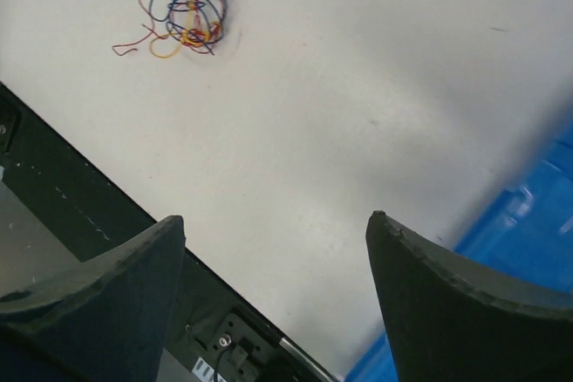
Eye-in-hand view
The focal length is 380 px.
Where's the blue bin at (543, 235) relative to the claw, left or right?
I'd say right.

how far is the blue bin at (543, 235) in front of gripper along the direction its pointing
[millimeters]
The blue bin at (543, 235): 67 mm.

